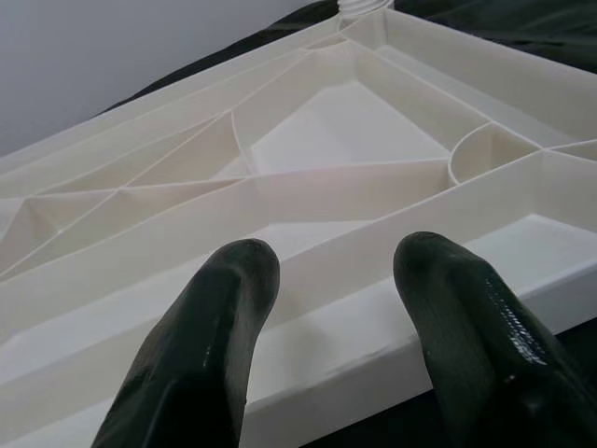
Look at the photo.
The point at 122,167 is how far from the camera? about 9.7 in
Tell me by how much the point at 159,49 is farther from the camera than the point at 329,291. about 14.8 in
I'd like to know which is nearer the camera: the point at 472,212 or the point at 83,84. the point at 472,212
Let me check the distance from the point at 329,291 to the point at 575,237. about 3.2 in
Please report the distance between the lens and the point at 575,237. about 4.9 in
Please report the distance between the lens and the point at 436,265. about 3.1 in
